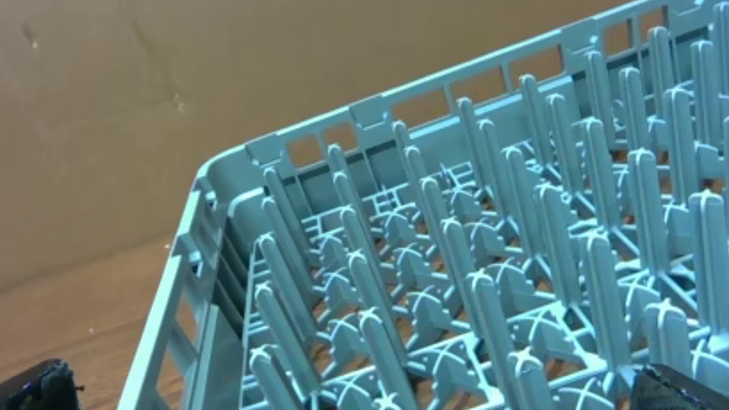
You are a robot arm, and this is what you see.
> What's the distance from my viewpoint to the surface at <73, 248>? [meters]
It's 0.655m away.
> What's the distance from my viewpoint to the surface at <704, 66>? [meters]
It's 0.429m away.
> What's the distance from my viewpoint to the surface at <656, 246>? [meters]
It's 0.330m away.
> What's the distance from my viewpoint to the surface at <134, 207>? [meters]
It's 0.638m away.
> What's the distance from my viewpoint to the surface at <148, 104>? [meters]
It's 0.587m away.
